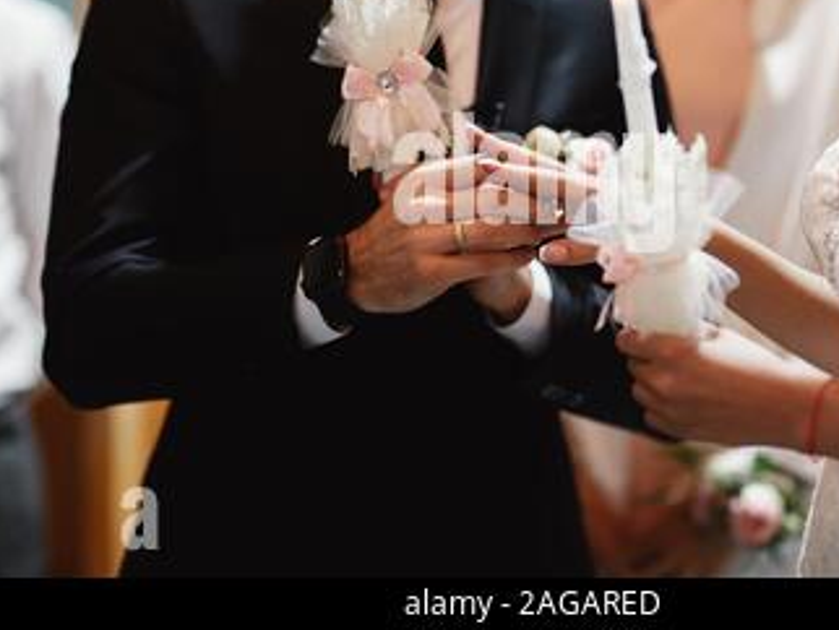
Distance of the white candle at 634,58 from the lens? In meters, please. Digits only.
1.57
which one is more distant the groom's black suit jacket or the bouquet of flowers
bouquet of flowers
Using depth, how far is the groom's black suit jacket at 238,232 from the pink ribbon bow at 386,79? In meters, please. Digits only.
0.23
